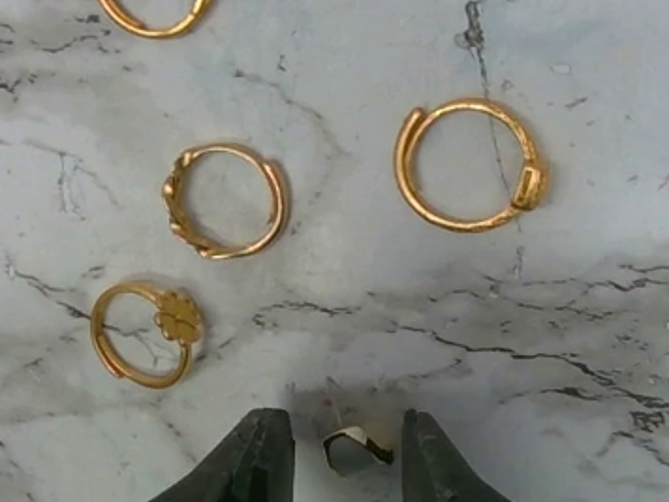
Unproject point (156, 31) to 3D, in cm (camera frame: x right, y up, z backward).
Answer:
(-2.9, 3.5, -13.7)

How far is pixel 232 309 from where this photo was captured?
0.494 feet

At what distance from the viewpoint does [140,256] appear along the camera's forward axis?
0.152 m

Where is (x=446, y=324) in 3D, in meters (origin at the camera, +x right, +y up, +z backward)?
(0.020, -0.013, -0.141)

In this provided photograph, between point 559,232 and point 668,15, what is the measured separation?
0.036 meters

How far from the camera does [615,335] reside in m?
0.135

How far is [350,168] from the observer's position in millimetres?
138

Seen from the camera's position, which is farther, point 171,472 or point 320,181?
point 171,472

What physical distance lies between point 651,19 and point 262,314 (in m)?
0.081

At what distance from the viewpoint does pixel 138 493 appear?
16.9 cm

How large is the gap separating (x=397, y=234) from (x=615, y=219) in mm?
36

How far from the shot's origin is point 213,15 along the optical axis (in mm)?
137

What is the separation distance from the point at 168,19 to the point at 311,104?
27 mm

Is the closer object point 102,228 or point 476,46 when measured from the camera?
point 476,46

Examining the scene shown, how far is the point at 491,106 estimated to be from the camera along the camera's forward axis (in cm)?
12.6

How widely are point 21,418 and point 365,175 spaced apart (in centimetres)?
9.1

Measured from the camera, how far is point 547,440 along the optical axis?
0.143 m

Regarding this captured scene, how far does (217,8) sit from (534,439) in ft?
0.300

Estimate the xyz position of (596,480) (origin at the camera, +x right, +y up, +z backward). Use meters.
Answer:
(0.048, -0.042, -0.143)

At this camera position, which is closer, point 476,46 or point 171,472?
point 476,46

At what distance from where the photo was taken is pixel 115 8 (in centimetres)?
13.8
